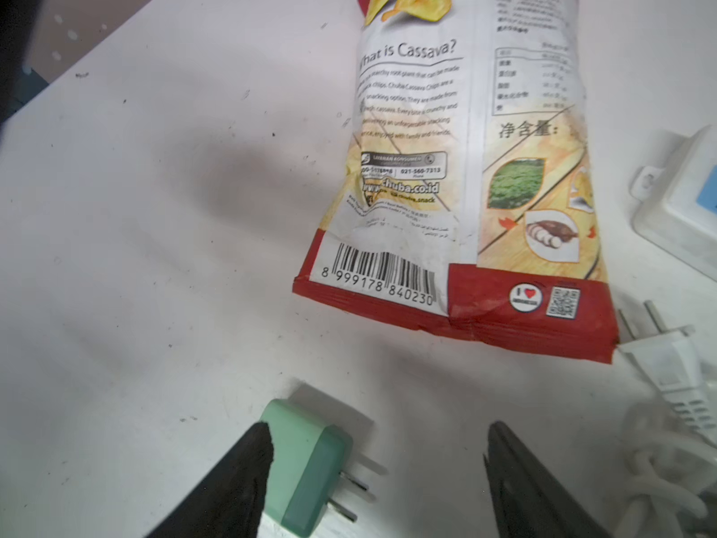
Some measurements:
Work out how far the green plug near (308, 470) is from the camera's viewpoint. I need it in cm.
~14.0 cm
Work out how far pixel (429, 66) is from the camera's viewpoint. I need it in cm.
~18.4 cm
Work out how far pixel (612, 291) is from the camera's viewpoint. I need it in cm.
~17.7 cm
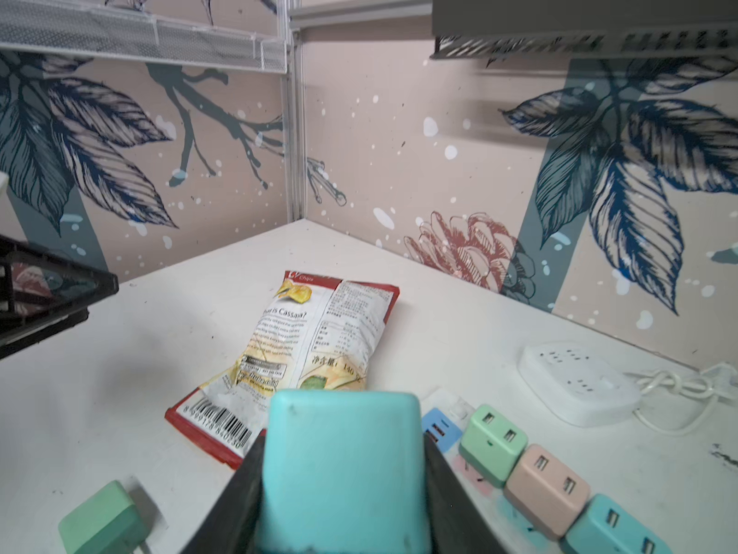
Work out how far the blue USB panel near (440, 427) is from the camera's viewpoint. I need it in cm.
~30.5 cm
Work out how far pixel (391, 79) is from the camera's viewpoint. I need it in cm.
~61.2 cm
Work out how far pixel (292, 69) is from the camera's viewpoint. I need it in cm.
~70.0 cm
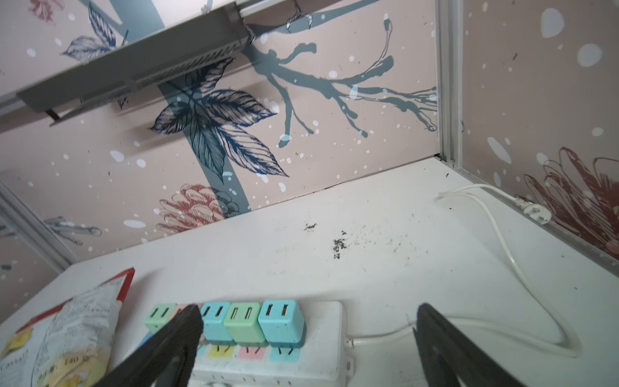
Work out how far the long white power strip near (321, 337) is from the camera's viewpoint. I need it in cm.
~23.8 cm
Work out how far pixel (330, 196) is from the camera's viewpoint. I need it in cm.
~54.6 cm
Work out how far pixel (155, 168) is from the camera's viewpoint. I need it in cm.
~60.9 cm
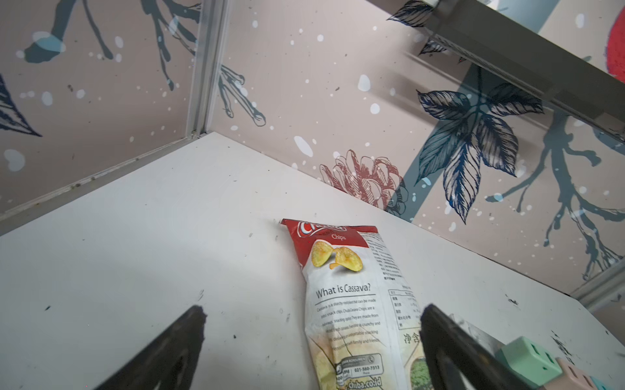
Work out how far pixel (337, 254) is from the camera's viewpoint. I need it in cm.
~26.3 cm
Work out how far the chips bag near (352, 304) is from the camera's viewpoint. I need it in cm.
~23.4 cm
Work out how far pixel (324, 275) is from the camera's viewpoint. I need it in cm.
~24.4 cm
